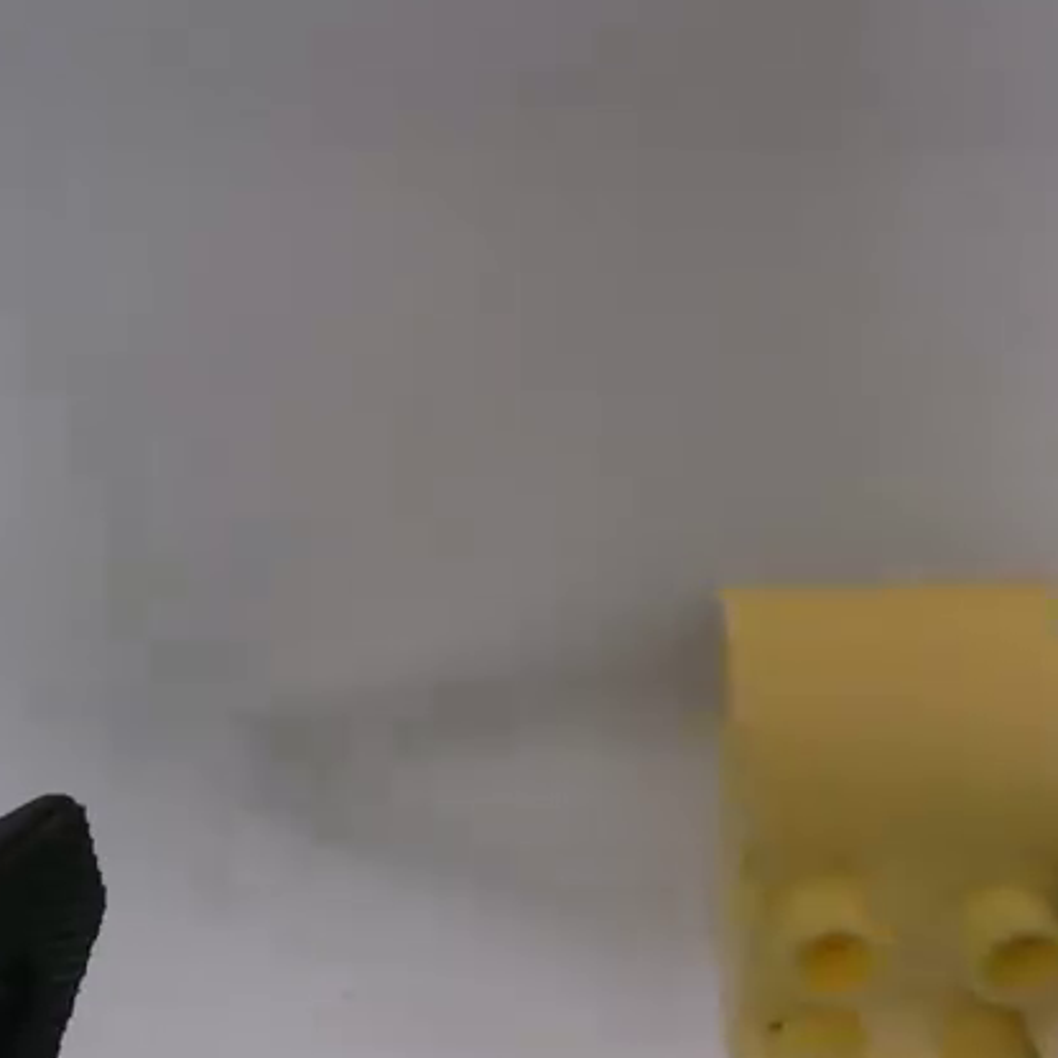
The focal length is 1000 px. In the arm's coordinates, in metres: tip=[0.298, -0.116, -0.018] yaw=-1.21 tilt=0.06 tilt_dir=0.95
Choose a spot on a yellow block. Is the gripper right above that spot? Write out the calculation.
Yellow block: pixel (913, 783)
Where the gripper would land: (586, 746)
Error right in the picture ≈ 0.028 m
Error up in the picture ≈ 0.013 m (measured parallel to the ground, though from here the point appears below the landing spot)
Picture right, in the arm's axes = (cos(yaw), sin(yaw)) = (cos(-1.21), sin(-1.21)) = (0.353, -0.936)
Picture up, in the arm's axes = (-sin(yaw), cos(yaw)) = (0.936, 0.353)
Move = error right * picture right + error up * picture up = 0.028 * (0.353, -0.936) + 0.013 * (0.936, 0.353) = (0.022, -0.022) m
New position = tip + move = (0.298, -0.116) + (0.022, -0.022) = (0.320, -0.138) m
Length of the move = sqrt(0.022^2 + (-0.022)^2) = 0.031 m
Lined up (within 0.02 m)? 0.031 >= 0.02, so no
